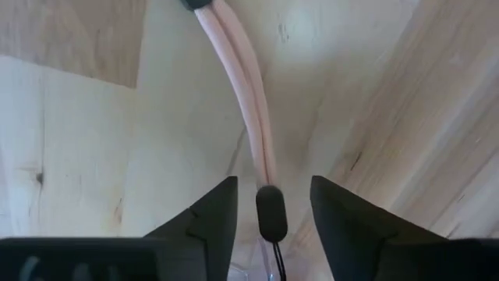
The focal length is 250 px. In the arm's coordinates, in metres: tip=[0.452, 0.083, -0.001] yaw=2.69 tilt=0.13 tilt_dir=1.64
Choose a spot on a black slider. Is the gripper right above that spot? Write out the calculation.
Black slider: at (271, 212)
Going straight down, the gripper lands at: (275, 185)
Offset right in the picture ≈ -0.002 m
Offset up in the picture ≈ -0.007 m
Picture right, in the arm's axes = (cos(yaw), sin(yaw)) = (cos(2.69), sin(2.69)) = (-0.900, 0.436)
Picture up, in the arm's axes = (-sin(yaw), cos(yaw)) = (-0.436, -0.900)
Move = offset right * picture right + offset up * picture up = -0.002 * (-0.900, 0.436) + (-0.007) * (-0.436, -0.900) = (0.005, 0.005) m
New position = tip + move = (0.452, 0.083) + (0.005, 0.005) = (0.457, 0.088) m
Length of the move = sqrt(0.005^2 + 0.005^2) = 0.007 m
Lined up (within 0.02 m)? 0.007 < 0.02, so yes
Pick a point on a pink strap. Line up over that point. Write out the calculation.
Pink strap: at (243, 93)
Going straight down, the gripper lands at: (275, 185)
Offset right in the picture ≈ -0.012 m
Offset up in the picture ≈ 0.040 m
Picture right, in the arm's axes = (cos(yaw), sin(yaw)) = (cos(2.69), sin(2.69)) = (-0.900, 0.436)
Picture up, in the arm's axes = (-sin(yaw), cos(yaw)) = (-0.436, -0.900)
Move = offset right * picture right + offset up * picture up = -0.012 * (-0.900, 0.436) + 0.040 * (-0.436, -0.900) = (-0.007, -0.041) m
New position = tip + move = (0.452, 0.083) + (-0.007, -0.041) = (0.445, 0.042) m
Length of the move = sqrt((-0.007)^2 + (-0.041)^2) = 0.042 m
Lined up before the move (within 0.02 m)? 0.042 >= 0.02, so no
